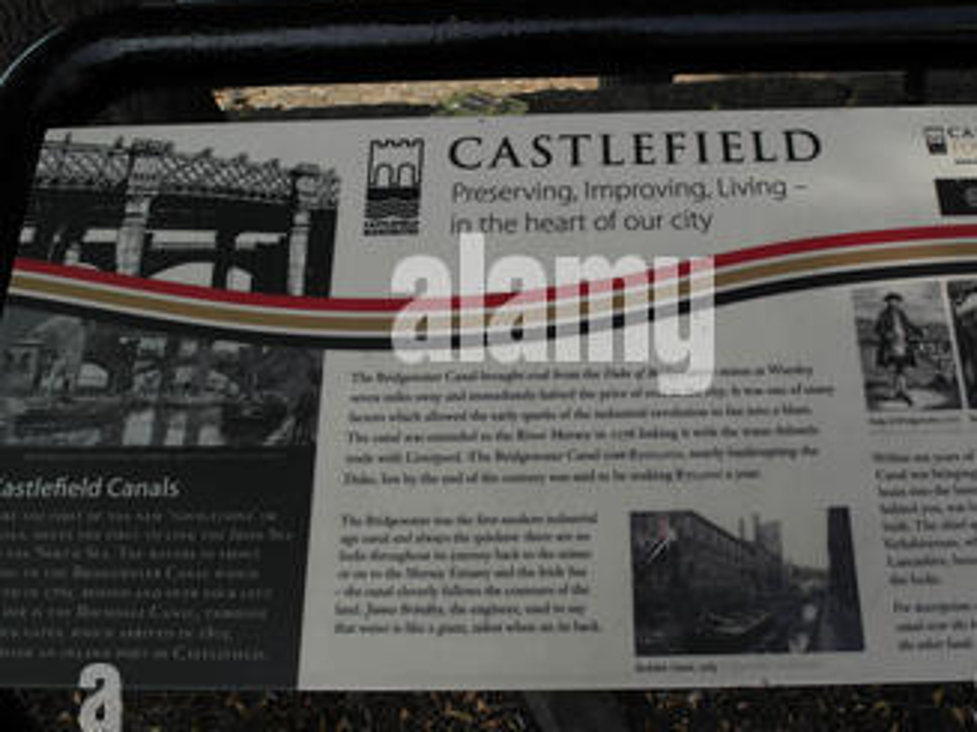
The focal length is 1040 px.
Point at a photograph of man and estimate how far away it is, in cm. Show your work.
Location: (897, 345)
Endpoints: (891, 294), (903, 401)
Size in pixels = sqrt((903 - 891)**2 + (401 - 294)**2) = 108 px
Real size ~ 7.8 cm
Depth = focal length * real size / size in pixels = 1040 * 7.8 / 108 = 75.1 cm
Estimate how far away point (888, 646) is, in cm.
69.1
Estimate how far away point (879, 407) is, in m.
0.73
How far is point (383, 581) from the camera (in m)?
0.71
